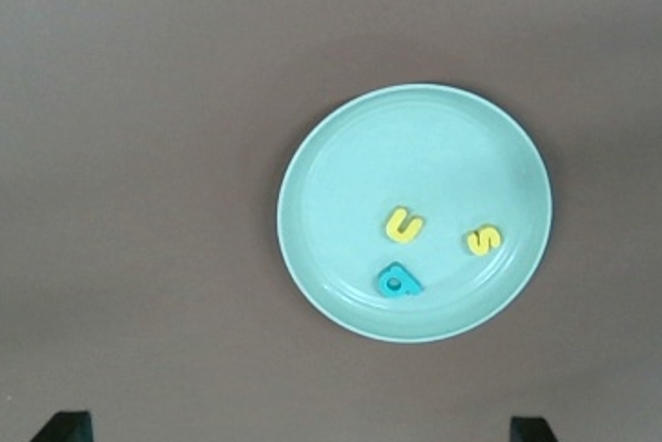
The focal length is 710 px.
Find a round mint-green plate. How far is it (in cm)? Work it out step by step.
Position in the image: (433, 152)
Opposite edges: (319, 308), (509, 118)
Apparent size = √((509 - 319)² + (308 - 118)²) = 269 px
True size ≈ 19.7 cm
Distance from the camera = focal length · true size / apparent size = 710 · 19.7 / 269 = 52.0 cm
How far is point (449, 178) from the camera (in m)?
0.52
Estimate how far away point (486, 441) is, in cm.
59.2
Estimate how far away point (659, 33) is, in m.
0.50
